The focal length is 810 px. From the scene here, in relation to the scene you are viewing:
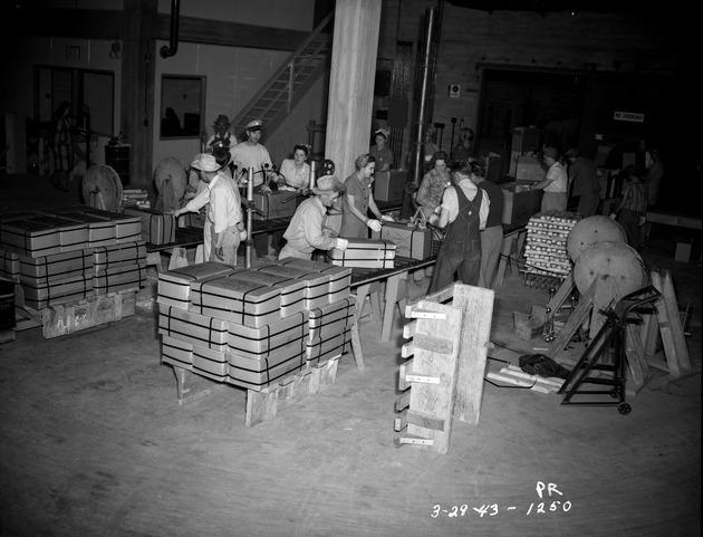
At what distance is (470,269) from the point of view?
1046 cm

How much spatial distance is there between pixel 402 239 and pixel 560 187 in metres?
4.53

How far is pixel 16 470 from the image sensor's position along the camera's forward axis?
265 inches

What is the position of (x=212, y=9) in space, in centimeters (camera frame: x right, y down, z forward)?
(-366, -681, 2127)

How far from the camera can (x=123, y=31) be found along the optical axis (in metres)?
20.0

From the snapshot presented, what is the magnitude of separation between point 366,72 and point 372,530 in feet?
25.9

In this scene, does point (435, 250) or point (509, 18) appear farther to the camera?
point (509, 18)

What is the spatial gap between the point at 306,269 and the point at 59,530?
11.6 feet

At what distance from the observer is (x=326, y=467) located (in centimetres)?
717

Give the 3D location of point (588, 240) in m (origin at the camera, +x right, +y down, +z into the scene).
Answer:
(3.35, -0.39, 11.42)

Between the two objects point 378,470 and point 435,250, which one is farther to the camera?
point 435,250

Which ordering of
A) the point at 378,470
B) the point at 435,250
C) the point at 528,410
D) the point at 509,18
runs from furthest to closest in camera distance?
the point at 509,18
the point at 435,250
the point at 528,410
the point at 378,470

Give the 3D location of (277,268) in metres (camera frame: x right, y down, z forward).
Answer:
(-0.76, 0.00, 8.31)

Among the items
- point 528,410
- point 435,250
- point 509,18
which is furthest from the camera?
point 509,18

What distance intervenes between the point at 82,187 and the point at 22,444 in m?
5.27

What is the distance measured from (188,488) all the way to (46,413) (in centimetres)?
199

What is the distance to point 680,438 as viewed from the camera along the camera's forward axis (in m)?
8.34

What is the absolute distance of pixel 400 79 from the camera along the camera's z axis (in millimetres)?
24625

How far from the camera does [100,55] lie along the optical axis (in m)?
20.7

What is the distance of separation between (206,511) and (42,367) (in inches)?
135

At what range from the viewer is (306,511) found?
21.2 feet

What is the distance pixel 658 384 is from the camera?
9.70m

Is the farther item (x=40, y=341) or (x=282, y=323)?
(x=40, y=341)
